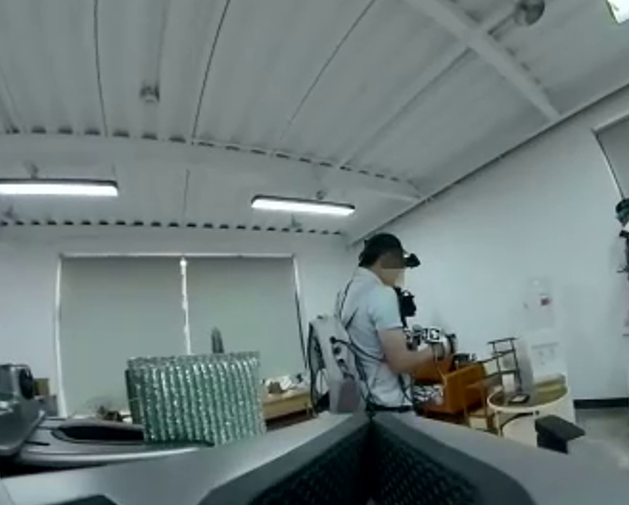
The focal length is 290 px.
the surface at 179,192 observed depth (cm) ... 302
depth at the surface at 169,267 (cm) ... 366
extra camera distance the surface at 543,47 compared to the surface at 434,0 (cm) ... 28
